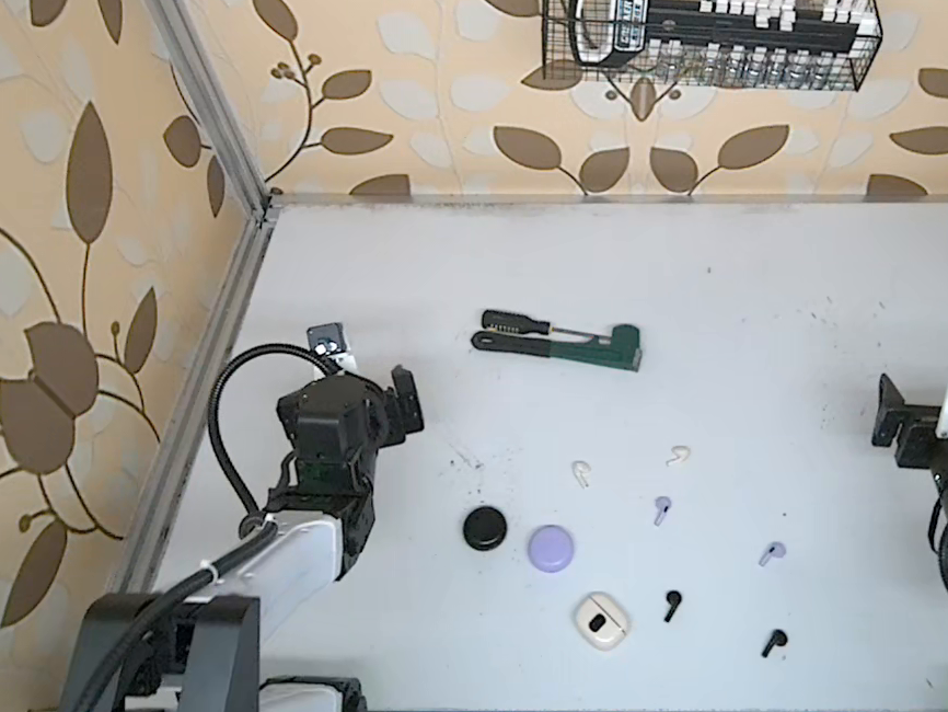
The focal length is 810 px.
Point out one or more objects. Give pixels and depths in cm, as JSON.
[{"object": "socket set rail in basket", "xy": [730, 30], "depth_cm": 84.6}]
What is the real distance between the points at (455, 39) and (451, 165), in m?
0.23
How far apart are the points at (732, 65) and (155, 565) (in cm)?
85.0
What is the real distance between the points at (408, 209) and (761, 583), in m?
0.72
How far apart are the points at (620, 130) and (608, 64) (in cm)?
27.3
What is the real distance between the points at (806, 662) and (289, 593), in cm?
52.9
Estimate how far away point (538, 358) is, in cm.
104.8
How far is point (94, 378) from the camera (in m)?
0.89
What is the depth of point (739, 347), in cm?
106.1
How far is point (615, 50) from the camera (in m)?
0.88
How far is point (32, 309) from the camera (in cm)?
79.3
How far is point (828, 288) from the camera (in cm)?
111.8
